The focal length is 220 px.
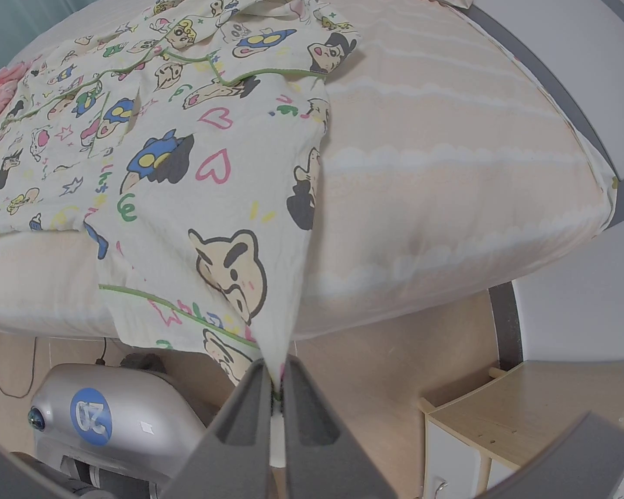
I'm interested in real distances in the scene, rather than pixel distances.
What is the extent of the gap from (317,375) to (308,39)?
57.6 centimetres

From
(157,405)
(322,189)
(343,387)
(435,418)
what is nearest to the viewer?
(322,189)

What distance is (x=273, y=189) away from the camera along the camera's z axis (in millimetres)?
97

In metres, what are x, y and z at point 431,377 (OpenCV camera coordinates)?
(0.317, 0.322, 0.509)

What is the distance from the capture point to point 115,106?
5.16 inches

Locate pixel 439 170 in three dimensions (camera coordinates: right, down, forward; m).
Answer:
(0.097, -0.057, 0.155)

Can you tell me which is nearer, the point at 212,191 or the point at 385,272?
the point at 212,191

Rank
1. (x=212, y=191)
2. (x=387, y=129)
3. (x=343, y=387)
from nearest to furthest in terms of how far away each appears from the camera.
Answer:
(x=212, y=191) < (x=387, y=129) < (x=343, y=387)

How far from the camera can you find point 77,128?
12.4 centimetres

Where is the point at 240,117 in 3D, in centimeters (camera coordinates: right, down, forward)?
(-3.9, -7.6, 11.2)

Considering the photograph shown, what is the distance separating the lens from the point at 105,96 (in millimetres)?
134

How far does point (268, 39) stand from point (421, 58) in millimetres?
185

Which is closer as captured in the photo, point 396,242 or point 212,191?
point 212,191

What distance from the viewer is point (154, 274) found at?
0.09m

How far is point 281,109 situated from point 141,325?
0.15 m

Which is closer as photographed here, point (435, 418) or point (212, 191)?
point (212, 191)

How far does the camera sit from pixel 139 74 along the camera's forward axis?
0.473 ft

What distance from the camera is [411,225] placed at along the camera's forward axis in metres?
0.14

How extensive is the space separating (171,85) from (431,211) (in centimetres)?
23.5

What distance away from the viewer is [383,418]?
47.1 cm

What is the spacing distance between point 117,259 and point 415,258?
0.18 meters

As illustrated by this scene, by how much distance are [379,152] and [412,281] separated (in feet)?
0.29

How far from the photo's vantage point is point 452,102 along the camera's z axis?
7.14 inches
